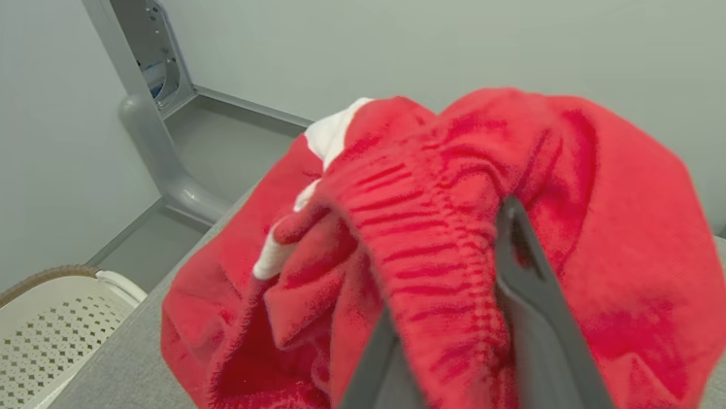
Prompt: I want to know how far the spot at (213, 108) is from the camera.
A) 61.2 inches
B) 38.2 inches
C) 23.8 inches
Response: B

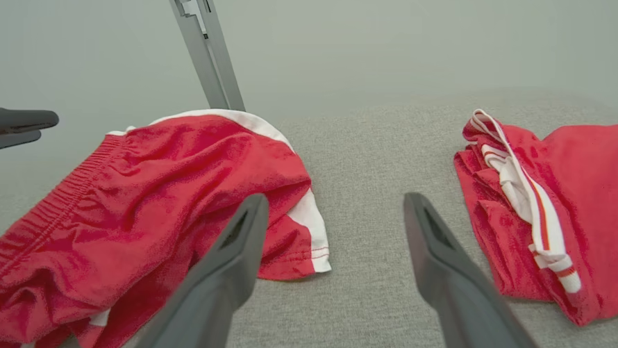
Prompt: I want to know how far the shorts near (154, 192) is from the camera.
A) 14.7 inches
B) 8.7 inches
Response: B

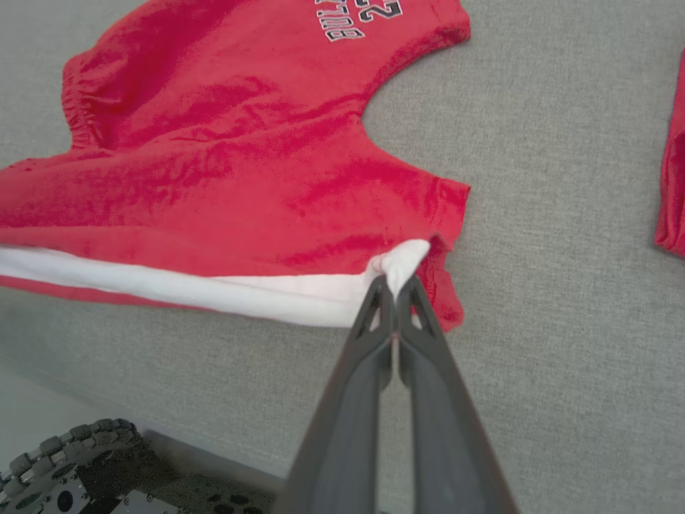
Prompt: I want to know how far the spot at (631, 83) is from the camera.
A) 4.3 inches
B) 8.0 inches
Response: B

